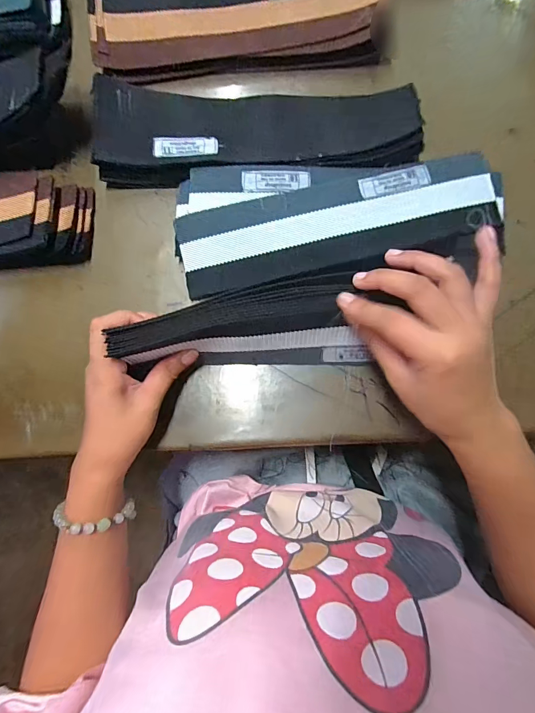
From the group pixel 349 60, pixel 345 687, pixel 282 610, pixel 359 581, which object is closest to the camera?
pixel 345 687

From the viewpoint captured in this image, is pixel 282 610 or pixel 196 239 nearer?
pixel 282 610

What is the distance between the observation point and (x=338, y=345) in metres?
0.310

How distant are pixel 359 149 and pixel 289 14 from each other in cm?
17.2

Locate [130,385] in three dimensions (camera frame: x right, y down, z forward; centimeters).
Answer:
(-10.9, 2.3, 28.4)

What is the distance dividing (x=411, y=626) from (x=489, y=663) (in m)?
0.037

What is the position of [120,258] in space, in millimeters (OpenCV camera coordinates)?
(-146, -97, 355)

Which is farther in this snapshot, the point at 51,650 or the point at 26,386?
the point at 26,386

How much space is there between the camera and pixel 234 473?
0.419m

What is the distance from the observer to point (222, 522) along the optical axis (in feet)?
1.005

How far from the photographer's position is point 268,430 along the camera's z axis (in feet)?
1.081

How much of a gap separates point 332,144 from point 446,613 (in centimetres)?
36.7

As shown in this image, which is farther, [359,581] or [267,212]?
[267,212]

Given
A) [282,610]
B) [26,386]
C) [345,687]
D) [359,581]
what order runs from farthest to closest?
[26,386] > [359,581] > [282,610] > [345,687]

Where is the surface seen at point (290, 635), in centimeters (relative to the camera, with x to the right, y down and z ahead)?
(1.2, 15.1, 19.3)

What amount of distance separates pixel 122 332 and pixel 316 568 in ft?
0.707

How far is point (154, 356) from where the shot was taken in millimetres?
299

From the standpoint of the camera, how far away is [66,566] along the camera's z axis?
0.913 ft

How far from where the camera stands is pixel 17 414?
13.04 inches

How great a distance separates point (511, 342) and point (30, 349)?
451 mm

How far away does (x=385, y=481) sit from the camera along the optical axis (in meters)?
0.418

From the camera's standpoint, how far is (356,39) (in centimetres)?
36.5

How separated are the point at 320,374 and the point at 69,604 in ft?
0.893
